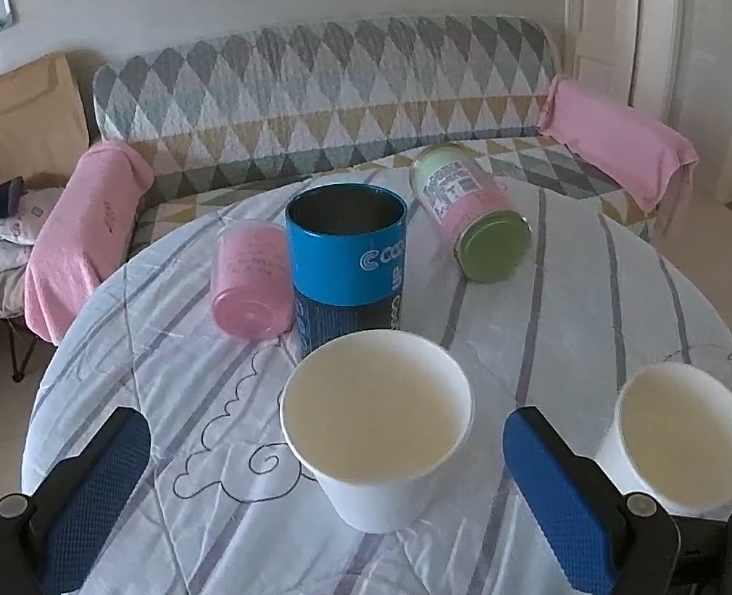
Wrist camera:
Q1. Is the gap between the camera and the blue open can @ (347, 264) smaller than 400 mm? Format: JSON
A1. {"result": true}

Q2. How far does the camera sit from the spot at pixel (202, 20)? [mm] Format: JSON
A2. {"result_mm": 1123}

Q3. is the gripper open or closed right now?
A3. open

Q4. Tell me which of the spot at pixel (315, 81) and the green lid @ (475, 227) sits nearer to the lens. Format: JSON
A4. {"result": "green lid @ (475, 227)"}

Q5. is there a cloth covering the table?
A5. yes

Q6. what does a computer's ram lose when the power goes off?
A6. its stored data

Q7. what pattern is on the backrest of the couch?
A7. diamonds

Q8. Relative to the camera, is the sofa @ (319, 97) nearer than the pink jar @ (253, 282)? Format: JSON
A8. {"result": false}

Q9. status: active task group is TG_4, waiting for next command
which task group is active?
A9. TG_4

